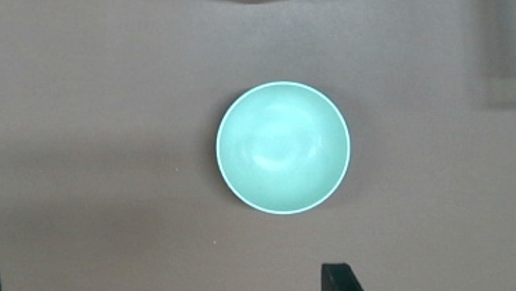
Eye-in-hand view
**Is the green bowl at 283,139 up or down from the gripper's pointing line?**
Down.

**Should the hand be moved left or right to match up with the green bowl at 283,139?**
Right.

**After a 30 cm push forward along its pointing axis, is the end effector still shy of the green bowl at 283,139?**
Yes.

